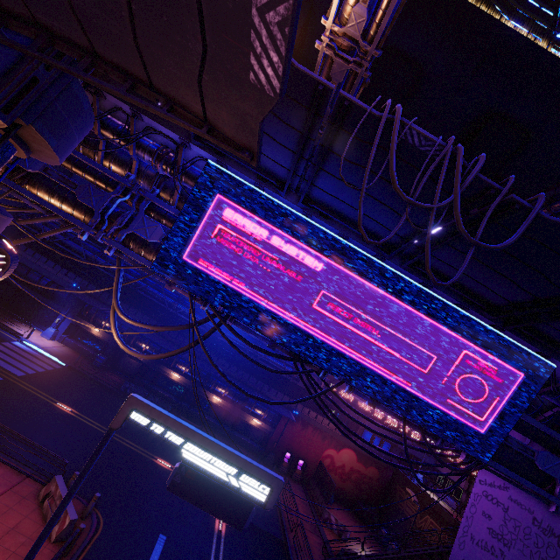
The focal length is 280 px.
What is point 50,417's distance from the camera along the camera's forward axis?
17812 millimetres

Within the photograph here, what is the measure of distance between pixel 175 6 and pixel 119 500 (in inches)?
788

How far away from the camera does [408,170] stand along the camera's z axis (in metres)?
6.73

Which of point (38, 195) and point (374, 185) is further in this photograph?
point (38, 195)

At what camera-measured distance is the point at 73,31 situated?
11.7 feet

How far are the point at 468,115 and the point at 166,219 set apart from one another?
71750mm

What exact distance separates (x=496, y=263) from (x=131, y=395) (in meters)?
11.3

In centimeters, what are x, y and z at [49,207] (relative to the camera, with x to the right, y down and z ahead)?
(-817, -256, 992)

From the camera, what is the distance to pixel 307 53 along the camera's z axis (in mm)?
63938

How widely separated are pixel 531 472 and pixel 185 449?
13.2m

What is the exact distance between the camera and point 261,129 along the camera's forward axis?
338cm

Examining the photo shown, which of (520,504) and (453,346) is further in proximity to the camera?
(520,504)

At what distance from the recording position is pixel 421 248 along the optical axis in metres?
9.12

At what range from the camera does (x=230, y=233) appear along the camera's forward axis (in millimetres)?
9758

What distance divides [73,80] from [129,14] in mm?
3695

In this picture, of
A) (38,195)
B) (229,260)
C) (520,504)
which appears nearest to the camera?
(229,260)

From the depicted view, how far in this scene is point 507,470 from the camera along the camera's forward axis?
10.4 metres

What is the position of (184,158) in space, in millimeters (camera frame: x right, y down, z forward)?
(-3871, -4896, 11312)

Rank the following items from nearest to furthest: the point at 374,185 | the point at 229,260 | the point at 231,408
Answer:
the point at 374,185 → the point at 229,260 → the point at 231,408

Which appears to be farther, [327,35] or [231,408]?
[231,408]

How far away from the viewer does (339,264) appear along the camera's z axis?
32.0 feet

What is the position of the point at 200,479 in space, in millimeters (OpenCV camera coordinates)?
(-2291, 5785, 8102)

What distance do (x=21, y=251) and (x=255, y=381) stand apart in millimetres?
29199
